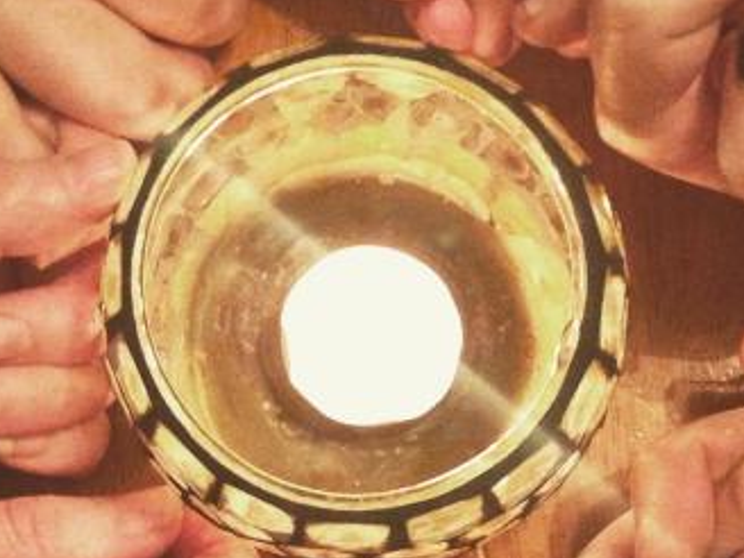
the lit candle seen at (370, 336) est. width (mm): 34
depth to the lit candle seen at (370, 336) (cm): 43
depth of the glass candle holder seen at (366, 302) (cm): 43
